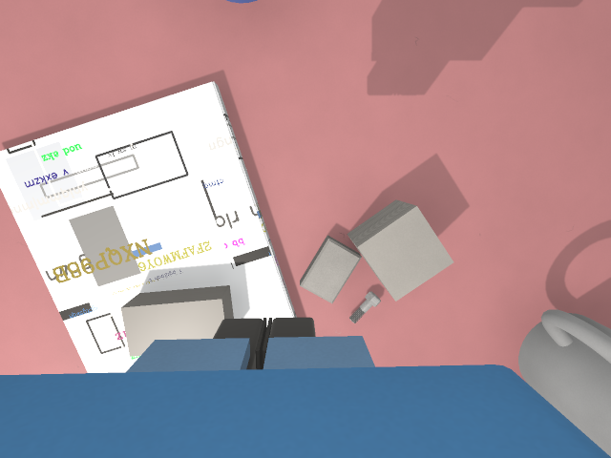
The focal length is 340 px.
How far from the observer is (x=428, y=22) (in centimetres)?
20.9

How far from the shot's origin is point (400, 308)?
0.241m

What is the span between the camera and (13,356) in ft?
0.784

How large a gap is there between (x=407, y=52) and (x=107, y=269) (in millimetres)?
234

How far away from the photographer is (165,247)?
21.7 cm

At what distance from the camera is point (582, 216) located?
0.765 ft

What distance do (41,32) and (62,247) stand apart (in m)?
0.130

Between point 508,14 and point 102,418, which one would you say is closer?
point 102,418

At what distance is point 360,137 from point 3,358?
0.289 meters

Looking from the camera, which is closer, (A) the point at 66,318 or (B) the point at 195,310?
(B) the point at 195,310

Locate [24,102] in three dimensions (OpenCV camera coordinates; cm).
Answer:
(-17.4, -7.8, 21.1)

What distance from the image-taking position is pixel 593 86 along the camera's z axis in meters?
0.219

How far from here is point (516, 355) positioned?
25.0 cm

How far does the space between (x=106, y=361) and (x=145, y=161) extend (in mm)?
137

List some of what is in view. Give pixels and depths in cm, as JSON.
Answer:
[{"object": "mug", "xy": [572, 370], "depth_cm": 20.6}, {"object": "bolt", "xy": [366, 306], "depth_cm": 23.2}, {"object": "cube", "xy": [400, 248], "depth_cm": 19.2}, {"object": "book", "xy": [142, 218], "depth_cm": 21.4}, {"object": "block", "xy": [329, 269], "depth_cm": 22.1}]

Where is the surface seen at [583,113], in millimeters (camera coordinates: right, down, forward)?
(181, -75, 221)

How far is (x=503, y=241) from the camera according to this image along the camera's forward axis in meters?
0.235

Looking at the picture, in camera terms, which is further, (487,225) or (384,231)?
(487,225)
